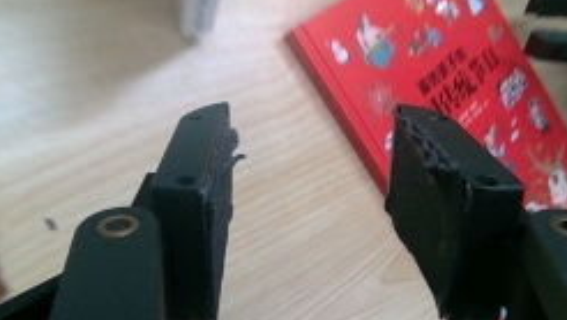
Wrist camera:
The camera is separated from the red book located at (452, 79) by 33.2 cm.
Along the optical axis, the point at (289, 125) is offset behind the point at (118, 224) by 19.9 cm.
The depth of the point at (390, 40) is 30.9 cm.
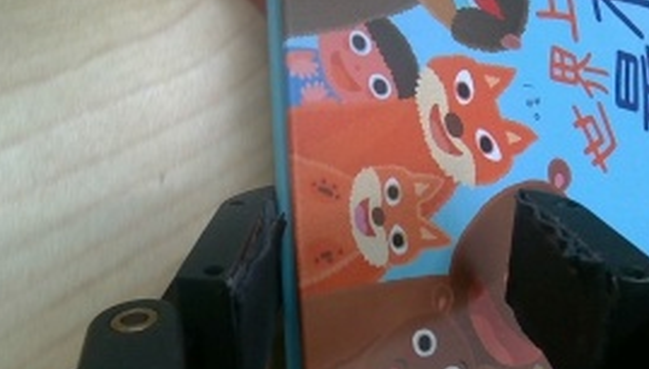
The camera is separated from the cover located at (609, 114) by 15.2 cm.
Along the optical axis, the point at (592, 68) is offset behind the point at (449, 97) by 3.4 cm.
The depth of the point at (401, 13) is 11.6 cm.
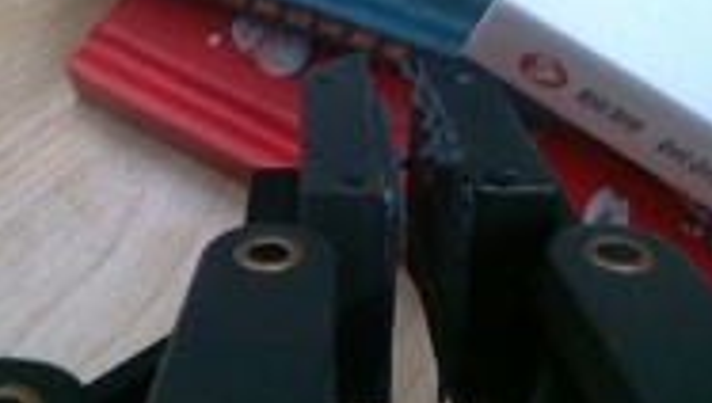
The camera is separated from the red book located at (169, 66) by 12.6 cm.
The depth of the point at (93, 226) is 12.6 cm.
